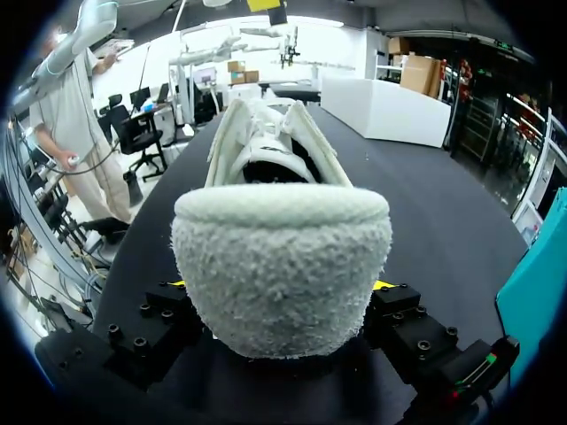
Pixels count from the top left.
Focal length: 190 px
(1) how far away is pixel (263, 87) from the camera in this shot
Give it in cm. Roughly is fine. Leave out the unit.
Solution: 233
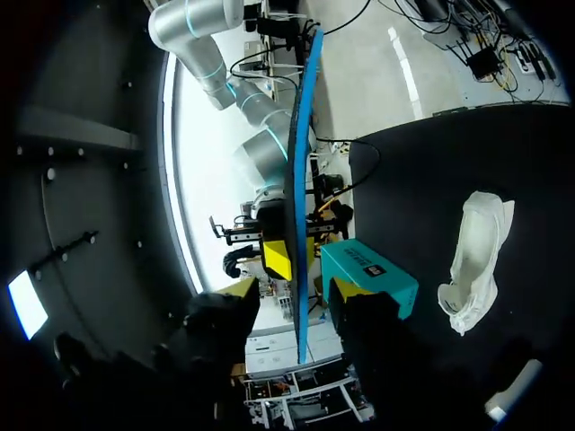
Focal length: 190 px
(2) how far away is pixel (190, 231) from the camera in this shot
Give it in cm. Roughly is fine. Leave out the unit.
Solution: 304
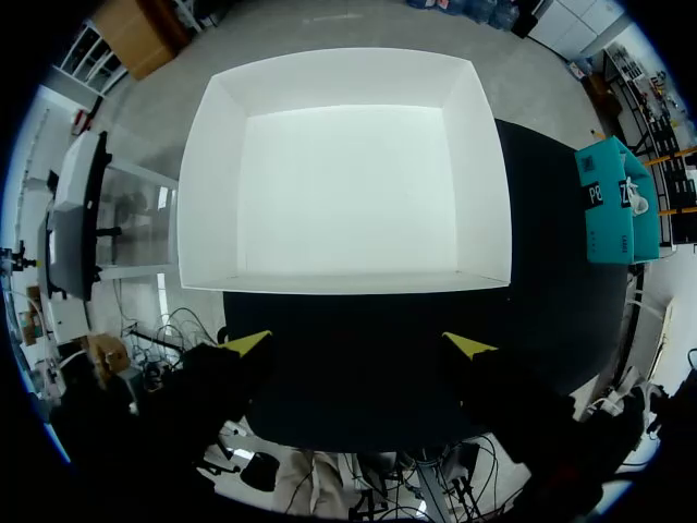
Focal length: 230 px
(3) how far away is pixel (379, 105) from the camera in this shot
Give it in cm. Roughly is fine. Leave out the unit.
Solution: 34
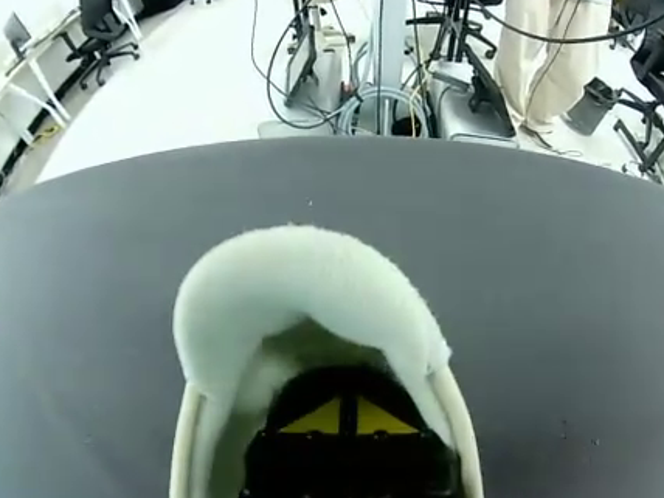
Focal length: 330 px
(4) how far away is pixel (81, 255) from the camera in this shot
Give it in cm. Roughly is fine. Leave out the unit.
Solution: 20
